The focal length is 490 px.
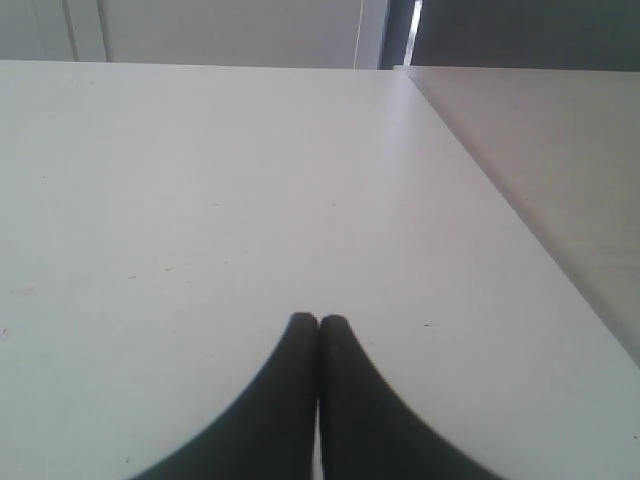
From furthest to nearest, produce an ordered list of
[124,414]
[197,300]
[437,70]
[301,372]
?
[437,70]
[197,300]
[124,414]
[301,372]

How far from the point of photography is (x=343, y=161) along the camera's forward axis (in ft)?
1.634

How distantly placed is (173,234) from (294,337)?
0.313 meters

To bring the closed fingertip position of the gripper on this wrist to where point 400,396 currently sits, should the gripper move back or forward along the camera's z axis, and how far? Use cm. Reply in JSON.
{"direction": "back", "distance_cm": 4.4}

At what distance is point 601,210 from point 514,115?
21.3cm

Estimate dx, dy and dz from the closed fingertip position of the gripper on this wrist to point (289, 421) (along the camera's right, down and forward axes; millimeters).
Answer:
(-6, -5, -51)

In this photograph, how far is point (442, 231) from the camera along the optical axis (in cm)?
41.4

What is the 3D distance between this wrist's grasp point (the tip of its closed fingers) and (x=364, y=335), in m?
0.204

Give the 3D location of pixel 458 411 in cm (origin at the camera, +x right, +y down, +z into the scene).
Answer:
(7.8, 10.9, 27.9)

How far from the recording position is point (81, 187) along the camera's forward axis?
17.04 inches

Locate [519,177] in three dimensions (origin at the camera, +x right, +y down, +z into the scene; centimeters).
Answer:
(20.9, -4.2, 51.7)

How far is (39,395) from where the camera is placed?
0.272 meters

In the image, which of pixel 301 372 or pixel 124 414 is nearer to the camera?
pixel 301 372

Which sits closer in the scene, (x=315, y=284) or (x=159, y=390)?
(x=159, y=390)

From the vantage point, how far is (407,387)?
0.288m

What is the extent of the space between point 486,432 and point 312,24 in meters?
0.807

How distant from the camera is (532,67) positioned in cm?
95.0

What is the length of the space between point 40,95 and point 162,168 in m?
0.224

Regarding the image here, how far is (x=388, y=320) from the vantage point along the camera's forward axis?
33.0 centimetres

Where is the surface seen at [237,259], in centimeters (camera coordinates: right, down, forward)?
(-6.1, 3.2, 36.9)

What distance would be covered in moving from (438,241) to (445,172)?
4.53 inches

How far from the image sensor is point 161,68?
2.172 feet

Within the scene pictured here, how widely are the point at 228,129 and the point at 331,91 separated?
0.168 meters

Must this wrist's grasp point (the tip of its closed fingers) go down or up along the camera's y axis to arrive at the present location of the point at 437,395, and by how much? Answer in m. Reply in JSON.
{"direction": "down", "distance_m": 0.069}

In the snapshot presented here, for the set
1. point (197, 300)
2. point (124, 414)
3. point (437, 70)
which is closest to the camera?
point (124, 414)

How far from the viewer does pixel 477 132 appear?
23.56 inches

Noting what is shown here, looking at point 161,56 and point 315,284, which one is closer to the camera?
point 315,284
